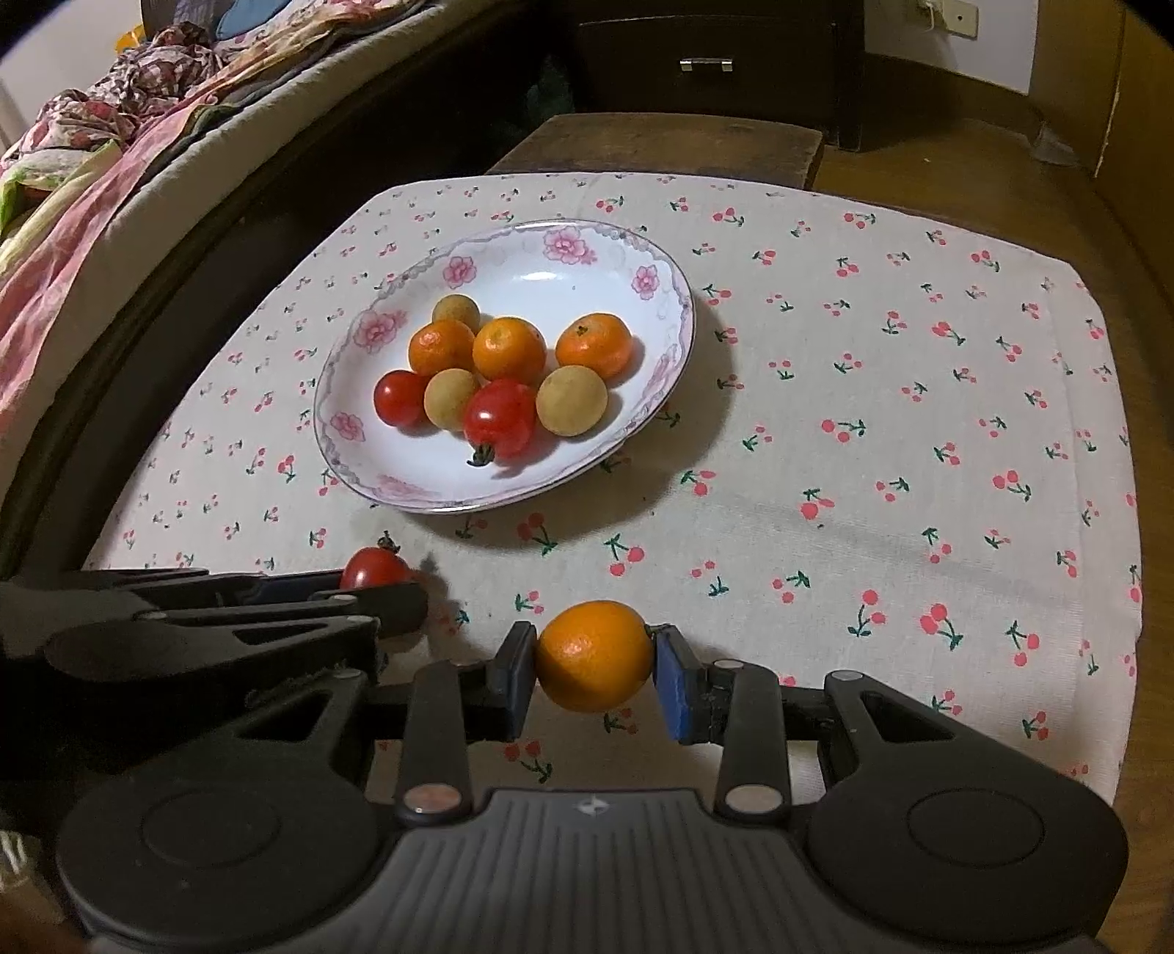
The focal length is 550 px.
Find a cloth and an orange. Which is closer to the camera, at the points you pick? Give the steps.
Cloth: at (882, 472), depth ≈ 19.9 cm
Orange: at (593, 660), depth ≈ 13.0 cm
Depths: 13.0 < 19.9
Closer: orange
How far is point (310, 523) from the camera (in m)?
0.251
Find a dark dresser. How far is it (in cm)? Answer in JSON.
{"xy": [784, 61], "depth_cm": 65.2}
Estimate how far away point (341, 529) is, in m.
0.245
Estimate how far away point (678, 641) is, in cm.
12.4
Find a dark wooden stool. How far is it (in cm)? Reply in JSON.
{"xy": [756, 150], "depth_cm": 35.9}
